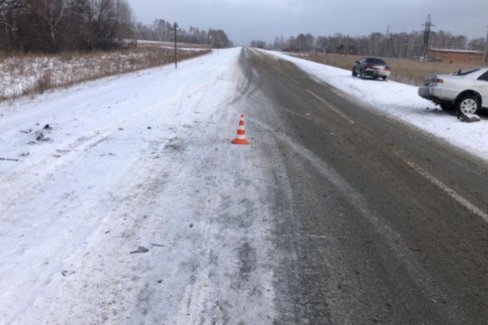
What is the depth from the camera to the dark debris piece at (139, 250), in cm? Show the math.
Edge pixels: (130, 252), (149, 250)
True span across the view ~ 18.2 cm
Span in the image = sqrt((149 - 130)**2 + (252 - 250)**2) = 19 px
Focal length ~ 400 px
Depth = focal length * true span / span in the image = 400 * 18.2 / 19 = 383.2 cm
